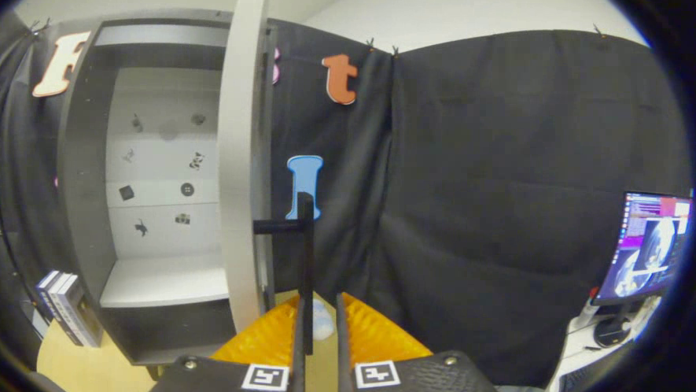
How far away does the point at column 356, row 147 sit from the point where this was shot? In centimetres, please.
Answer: The depth is 116.8 centimetres.
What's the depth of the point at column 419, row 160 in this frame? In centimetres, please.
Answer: Somewhere near 112.3 centimetres.
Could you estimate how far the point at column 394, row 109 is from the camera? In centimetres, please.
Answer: Approximately 123.9 centimetres.
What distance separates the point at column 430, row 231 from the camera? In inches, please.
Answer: 41.5 inches from the camera.
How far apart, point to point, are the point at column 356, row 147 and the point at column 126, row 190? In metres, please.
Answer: 0.947 metres or so.
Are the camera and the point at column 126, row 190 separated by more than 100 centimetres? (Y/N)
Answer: N
